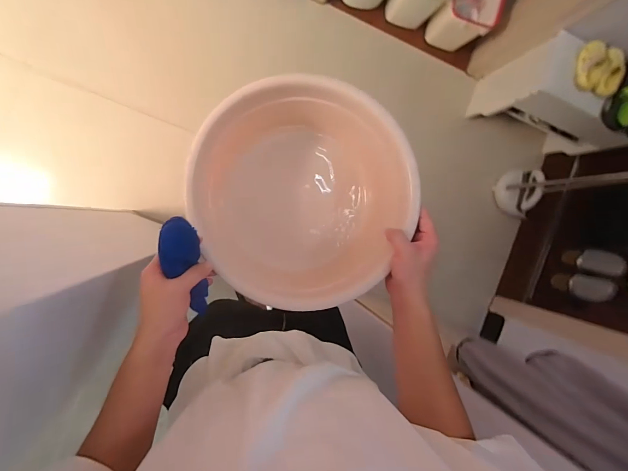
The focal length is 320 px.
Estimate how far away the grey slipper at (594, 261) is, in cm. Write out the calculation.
Edge pixels: (562, 253), (627, 268)
True span parallel to the image plane ≈ 29.4 cm
Apparent span = sqrt((627 - 562)^2 + (268 - 253)^2) = 67 px
Distance = focal length * true span / apparent span = 320 * 29.4 / 67 = 140.4 cm
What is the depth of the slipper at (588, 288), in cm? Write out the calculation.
Edge pixels: (550, 280), (615, 294)
True span parallel to the image plane ≈ 30.1 cm
Apparent span = sqrt((615 - 550)^2 + (294 - 280)^2) = 66 px
Distance = focal length * true span / apparent span = 320 * 30.1 / 66 = 145.9 cm
